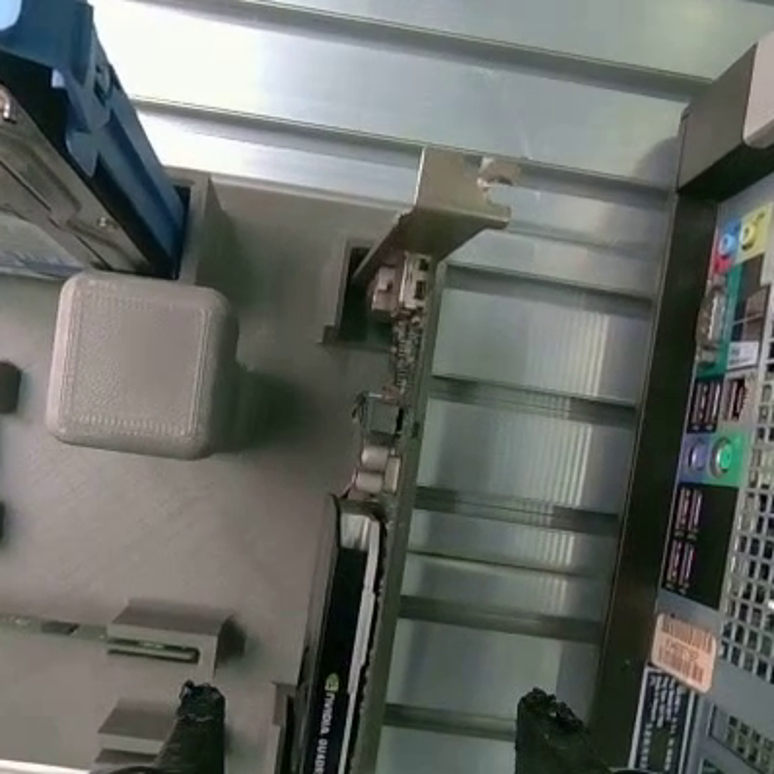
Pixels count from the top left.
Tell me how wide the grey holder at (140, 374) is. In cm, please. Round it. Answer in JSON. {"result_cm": 3}
